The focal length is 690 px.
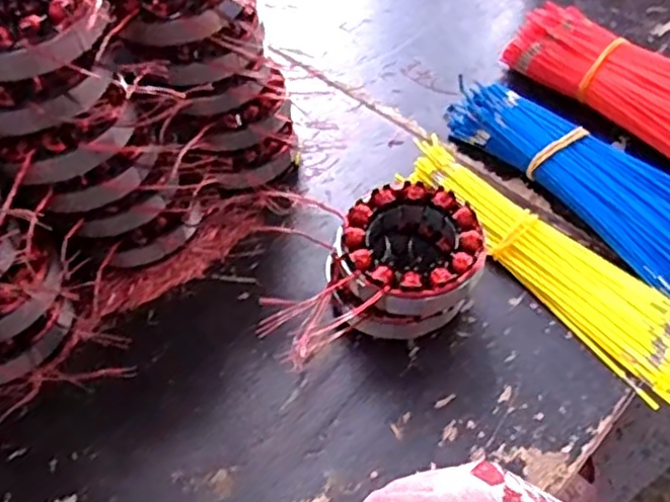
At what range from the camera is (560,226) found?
0.49m

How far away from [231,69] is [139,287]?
15.6 centimetres

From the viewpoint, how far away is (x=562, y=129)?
0.51 metres

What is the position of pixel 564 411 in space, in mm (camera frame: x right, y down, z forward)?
(136, 95, 396)

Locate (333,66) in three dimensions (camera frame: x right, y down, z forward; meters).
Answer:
(0.001, -0.162, 0.612)

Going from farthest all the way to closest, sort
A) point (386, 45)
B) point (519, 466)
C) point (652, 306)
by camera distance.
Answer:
point (386, 45), point (652, 306), point (519, 466)

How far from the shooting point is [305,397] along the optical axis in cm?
41.5

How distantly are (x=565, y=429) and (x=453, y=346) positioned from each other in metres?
0.08

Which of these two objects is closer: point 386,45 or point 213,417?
point 213,417

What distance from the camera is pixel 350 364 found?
42.6 centimetres

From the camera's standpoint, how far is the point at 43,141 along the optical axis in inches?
15.11

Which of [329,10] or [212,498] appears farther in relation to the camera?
[329,10]

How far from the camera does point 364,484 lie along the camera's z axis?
377 mm

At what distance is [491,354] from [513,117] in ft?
0.63

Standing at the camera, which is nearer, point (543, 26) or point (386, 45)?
point (543, 26)

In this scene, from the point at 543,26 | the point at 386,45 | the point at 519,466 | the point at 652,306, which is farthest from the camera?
the point at 386,45

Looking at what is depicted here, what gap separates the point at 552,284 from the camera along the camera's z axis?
0.44 meters

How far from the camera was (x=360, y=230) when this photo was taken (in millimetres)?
417

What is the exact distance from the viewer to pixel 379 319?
414mm

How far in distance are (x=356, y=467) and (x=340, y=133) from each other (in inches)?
10.94

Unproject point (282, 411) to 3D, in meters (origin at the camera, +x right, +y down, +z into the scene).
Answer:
(-0.030, 0.095, 0.410)

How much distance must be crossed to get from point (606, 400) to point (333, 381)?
16.4 centimetres

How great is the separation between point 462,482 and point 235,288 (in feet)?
0.78
